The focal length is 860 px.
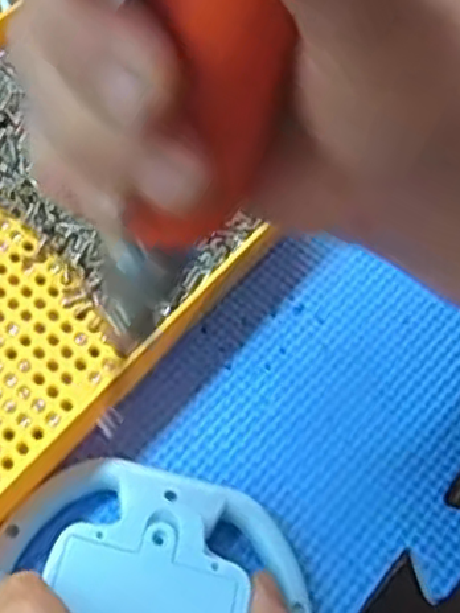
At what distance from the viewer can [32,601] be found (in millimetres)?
226

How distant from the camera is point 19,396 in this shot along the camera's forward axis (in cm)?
30.0

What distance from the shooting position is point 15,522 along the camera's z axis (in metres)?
0.28

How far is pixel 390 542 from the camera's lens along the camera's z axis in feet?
1.01

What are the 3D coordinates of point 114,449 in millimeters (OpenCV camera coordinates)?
(-41, 50, 304)

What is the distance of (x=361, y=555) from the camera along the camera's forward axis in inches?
11.96

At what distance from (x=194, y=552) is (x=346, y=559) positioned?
6.2cm

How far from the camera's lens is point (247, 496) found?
29.8 centimetres

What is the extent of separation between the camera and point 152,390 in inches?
12.49

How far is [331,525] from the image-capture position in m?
0.31

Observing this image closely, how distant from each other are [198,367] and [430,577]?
106 mm

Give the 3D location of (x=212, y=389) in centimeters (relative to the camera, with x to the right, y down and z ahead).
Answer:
(-0.7, 3.0, 32.3)

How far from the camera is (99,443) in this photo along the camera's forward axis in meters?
0.30

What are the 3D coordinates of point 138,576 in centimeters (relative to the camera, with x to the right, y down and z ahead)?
(-2.8, 8.0, 26.2)

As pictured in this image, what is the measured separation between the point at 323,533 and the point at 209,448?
4.8 cm
